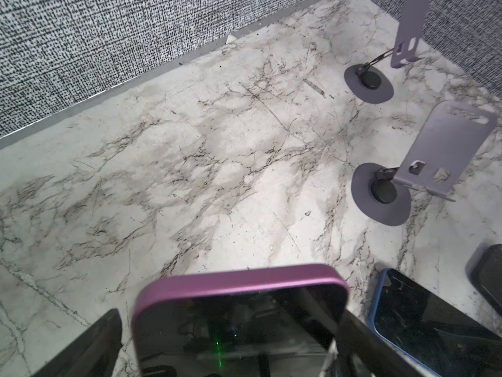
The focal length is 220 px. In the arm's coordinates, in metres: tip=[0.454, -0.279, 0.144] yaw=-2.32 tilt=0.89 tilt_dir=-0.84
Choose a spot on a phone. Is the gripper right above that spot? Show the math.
Phone: at (413, 319)
Spot straight below the gripper: (209, 307)
Offset right in the image ≈ 0.215 m
Offset up in the image ≈ -0.011 m
Image right, in the arm's axes = (cos(yaw), sin(yaw)) = (cos(-2.32), sin(-2.32)) = (-0.681, -0.732)
Image up, in the arm's axes = (-sin(yaw), cos(yaw)) = (0.732, -0.681)
Move = offset right · image right + offset up · image up = 0.215 · (-0.681, -0.732) + (-0.011) · (0.732, -0.681) = (-0.154, -0.150) m
Target = tip + move = (0.454, -0.279) + (-0.154, -0.150) = (0.300, -0.429) m
Length of the move = √((-0.154)² + (-0.150)²) = 0.215 m
Lined up (within 0.02 m)? 0.215 ≥ 0.02, so no
